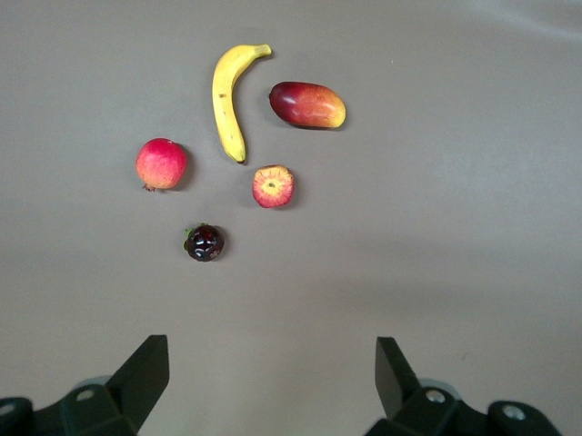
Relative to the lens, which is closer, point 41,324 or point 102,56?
point 102,56

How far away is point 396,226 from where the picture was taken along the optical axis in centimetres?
60.4

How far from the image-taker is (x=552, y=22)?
22.30 inches

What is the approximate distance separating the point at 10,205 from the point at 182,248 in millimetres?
308

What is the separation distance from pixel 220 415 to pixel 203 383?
0.227 feet

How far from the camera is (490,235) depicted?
1.978ft

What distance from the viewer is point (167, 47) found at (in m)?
0.58

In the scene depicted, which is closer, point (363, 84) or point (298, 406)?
point (363, 84)

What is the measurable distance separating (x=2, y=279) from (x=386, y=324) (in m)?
0.69

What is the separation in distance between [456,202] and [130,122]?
568 millimetres

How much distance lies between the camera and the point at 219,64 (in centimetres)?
54.7

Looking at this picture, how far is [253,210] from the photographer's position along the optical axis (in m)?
0.60

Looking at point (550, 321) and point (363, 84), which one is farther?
point (550, 321)

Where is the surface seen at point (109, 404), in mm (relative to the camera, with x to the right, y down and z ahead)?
(-53, 52, 100)

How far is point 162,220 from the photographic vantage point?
60.8 cm

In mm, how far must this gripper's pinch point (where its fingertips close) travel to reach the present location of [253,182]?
401

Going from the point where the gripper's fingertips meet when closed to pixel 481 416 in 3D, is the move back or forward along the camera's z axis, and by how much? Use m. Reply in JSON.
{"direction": "back", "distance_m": 0.061}

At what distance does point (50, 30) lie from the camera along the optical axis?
0.58m

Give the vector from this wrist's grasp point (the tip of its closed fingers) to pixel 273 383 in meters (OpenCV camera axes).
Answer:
(-0.027, 0.233, 0.474)

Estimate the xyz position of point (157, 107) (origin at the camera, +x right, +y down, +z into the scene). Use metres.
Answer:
(-0.228, -0.192, 0.588)

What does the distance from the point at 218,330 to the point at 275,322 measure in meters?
0.10

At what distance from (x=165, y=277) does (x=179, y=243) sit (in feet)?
0.22

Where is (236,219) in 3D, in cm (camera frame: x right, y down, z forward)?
(-9.8, -0.4, 60.7)

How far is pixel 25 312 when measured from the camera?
62.9cm

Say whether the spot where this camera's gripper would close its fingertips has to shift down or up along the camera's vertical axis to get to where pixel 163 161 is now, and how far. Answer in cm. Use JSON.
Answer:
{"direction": "up", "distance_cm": 15.4}
